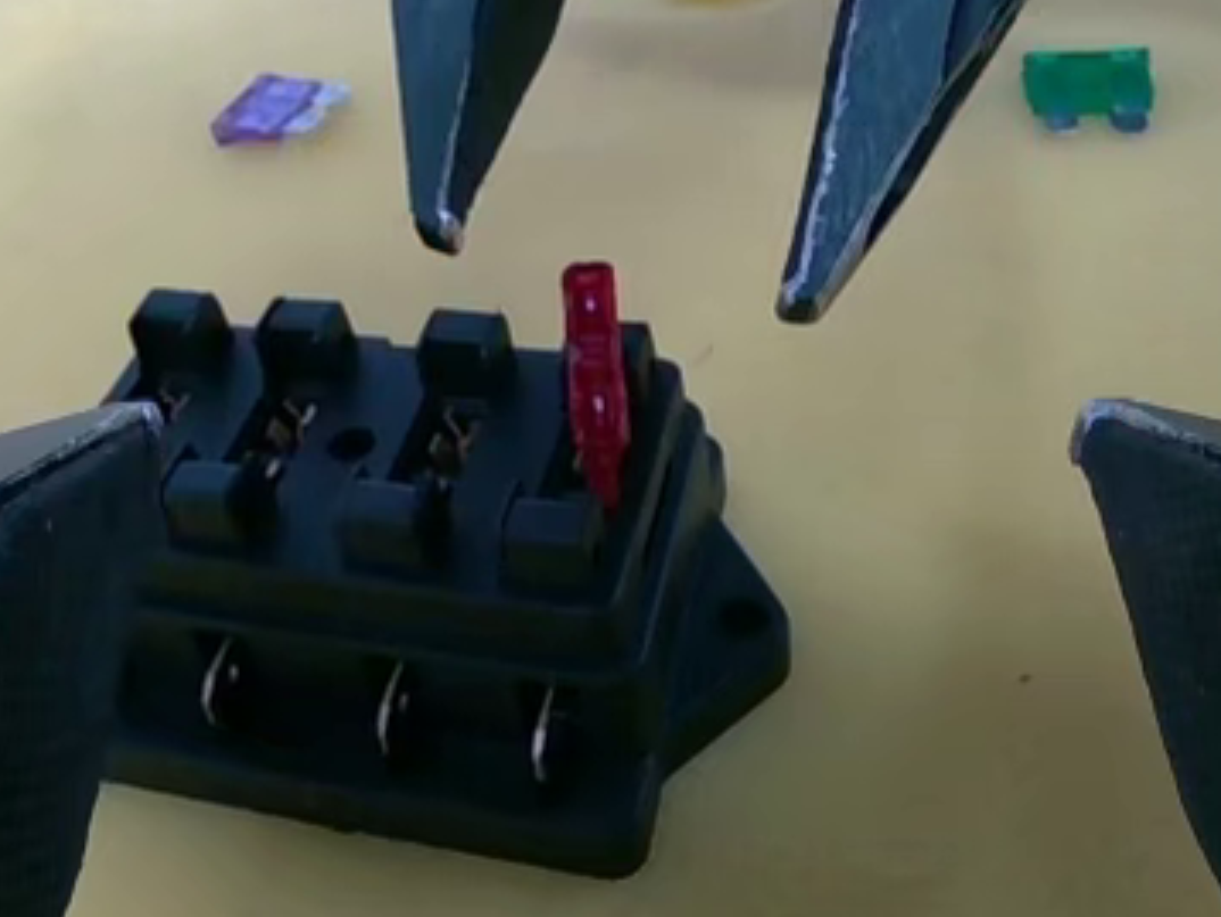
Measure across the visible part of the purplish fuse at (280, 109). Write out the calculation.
True span ~ 2.1 cm
Edge pixels: (226, 109), (339, 109)
Span in the image = 339 - 226 = 113 px
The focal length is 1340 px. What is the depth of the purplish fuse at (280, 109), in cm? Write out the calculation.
Depth = focal length * true span / span in the image = 1340 * 2.1 / 113 = 24.9 cm
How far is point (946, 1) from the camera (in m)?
0.108
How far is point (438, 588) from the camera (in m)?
0.124
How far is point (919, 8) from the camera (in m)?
0.109
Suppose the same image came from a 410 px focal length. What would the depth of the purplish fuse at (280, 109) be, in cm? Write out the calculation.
Depth = focal length * true span / span in the image = 410 * 2.1 / 113 = 7.6 cm
